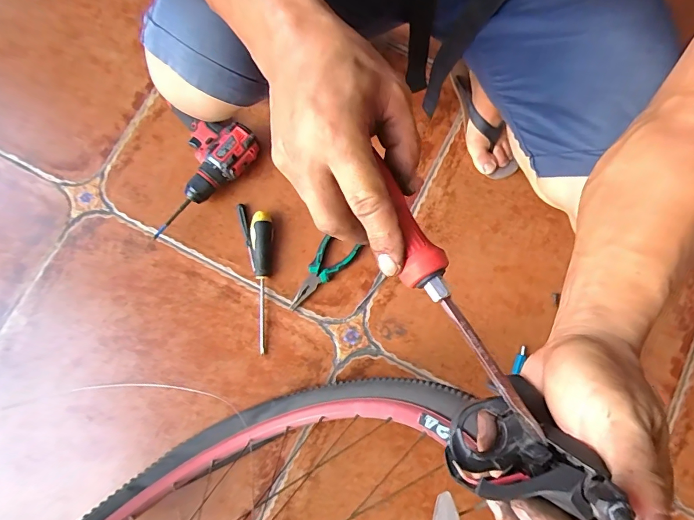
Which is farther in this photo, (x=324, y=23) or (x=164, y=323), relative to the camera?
(x=164, y=323)

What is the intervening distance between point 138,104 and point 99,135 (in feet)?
0.274

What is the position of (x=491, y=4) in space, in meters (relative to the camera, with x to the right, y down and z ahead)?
(0.154, -0.272, 0.440)

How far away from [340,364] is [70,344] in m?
0.410

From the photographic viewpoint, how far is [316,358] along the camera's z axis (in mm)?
639

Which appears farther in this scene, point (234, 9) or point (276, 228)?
point (276, 228)

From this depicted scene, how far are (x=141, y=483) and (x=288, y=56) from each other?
0.586m

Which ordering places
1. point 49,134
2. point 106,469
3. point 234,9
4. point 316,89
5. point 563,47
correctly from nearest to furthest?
point 316,89
point 234,9
point 563,47
point 106,469
point 49,134

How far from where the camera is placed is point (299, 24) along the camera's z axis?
0.741 feet

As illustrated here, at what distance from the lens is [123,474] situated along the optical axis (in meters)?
0.582

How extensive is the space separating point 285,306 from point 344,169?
458 millimetres

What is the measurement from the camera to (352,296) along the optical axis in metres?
0.656

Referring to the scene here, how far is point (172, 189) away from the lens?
66.7 centimetres

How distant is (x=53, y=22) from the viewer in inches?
29.84

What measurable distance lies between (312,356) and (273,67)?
47.9 centimetres

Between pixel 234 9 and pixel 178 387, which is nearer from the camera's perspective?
pixel 234 9

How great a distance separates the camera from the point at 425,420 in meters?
0.429

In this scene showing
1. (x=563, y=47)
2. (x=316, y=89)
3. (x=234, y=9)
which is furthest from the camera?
(x=563, y=47)

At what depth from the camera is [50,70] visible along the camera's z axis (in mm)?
683

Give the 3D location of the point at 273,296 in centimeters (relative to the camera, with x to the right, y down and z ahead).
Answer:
(-11.6, 5.7, 64.6)

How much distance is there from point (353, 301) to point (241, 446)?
10.44 inches

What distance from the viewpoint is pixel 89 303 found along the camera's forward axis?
63.2 cm

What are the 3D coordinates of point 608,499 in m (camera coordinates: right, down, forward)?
(0.098, 0.090, 0.157)
